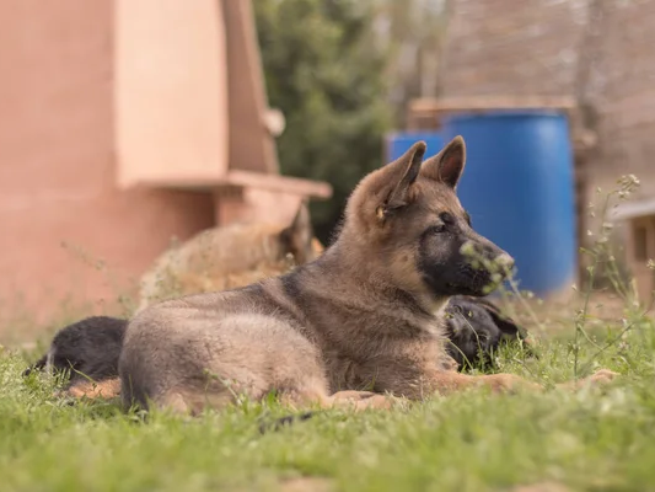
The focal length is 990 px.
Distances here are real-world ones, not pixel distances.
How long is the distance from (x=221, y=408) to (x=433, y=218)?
141 centimetres

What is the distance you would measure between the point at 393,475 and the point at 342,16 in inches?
944

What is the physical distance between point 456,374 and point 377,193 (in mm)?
940

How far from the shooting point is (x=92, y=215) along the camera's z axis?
1068 cm

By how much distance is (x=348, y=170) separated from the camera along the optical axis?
2328 centimetres

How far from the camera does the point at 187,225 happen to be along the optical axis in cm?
1126

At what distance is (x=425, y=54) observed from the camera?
43299 millimetres

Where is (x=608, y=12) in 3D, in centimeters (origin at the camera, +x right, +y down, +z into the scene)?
(405, -335, 1427)

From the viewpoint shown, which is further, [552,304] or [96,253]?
[96,253]

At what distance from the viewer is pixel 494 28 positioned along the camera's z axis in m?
15.2

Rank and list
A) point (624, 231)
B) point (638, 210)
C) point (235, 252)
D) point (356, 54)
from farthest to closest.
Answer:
point (356, 54), point (624, 231), point (638, 210), point (235, 252)

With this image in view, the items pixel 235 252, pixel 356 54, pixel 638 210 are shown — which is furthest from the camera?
pixel 356 54

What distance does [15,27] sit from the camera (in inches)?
427

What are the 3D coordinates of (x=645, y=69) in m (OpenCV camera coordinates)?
(4.24, -2.35, 13.19)

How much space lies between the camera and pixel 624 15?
13.9m

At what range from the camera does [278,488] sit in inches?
105

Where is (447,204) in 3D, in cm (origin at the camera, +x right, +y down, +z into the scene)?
(59, -20, 484)

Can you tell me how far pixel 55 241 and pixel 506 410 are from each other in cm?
819

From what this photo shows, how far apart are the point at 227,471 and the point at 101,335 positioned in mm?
2772

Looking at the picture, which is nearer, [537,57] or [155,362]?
[155,362]

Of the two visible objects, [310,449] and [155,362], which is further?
[155,362]

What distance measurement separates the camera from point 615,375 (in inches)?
169

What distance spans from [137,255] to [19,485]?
8197 mm
